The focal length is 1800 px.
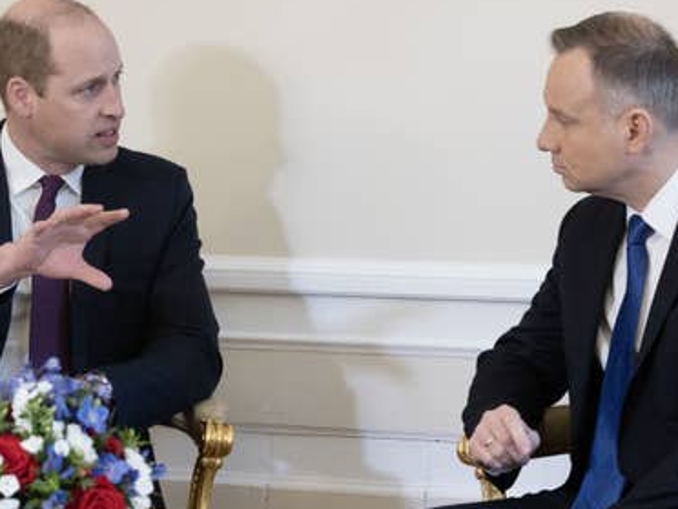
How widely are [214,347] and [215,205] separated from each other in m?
0.64

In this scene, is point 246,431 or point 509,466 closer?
point 509,466

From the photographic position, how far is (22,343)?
382 cm

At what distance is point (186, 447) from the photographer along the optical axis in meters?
4.56

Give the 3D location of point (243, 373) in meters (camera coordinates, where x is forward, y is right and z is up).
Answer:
(4.46, -0.24, -0.29)

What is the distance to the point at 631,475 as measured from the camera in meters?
3.29

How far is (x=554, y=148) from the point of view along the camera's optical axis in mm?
3362

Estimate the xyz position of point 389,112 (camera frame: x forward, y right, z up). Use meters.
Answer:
(4.32, 0.12, 0.34)

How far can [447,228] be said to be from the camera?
432cm

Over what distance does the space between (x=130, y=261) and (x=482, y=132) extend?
3.08 ft

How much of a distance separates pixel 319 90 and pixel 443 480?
39.2 inches

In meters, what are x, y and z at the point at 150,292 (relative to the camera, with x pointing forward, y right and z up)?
(3.92, -0.41, -0.08)

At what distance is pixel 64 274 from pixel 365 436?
4.04 feet

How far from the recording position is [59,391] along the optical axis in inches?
106

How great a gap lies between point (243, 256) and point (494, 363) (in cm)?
99

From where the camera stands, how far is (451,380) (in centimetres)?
436

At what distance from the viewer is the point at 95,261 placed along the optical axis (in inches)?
151

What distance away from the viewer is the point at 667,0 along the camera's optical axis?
4163mm

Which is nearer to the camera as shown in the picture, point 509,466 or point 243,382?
point 509,466

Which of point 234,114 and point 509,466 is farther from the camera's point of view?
point 234,114

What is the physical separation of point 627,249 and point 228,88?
1350 millimetres
